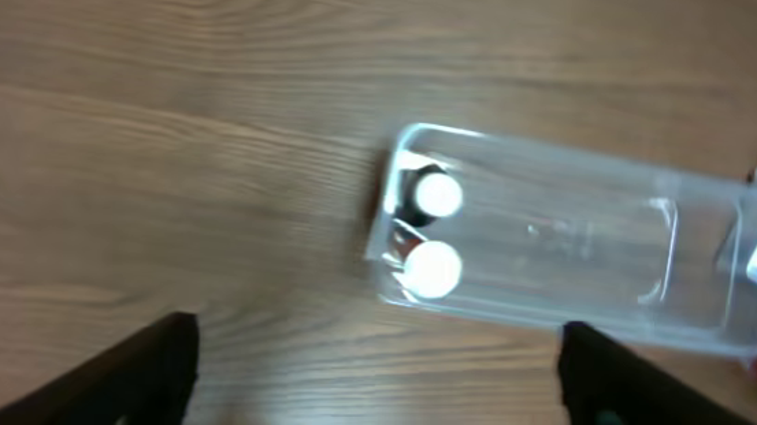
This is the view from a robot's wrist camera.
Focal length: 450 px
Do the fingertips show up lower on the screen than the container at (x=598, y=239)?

yes

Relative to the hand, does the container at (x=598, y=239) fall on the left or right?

right

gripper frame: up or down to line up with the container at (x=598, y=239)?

down

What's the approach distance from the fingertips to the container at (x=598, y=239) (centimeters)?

29.4 centimeters

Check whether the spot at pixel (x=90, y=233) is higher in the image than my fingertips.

yes

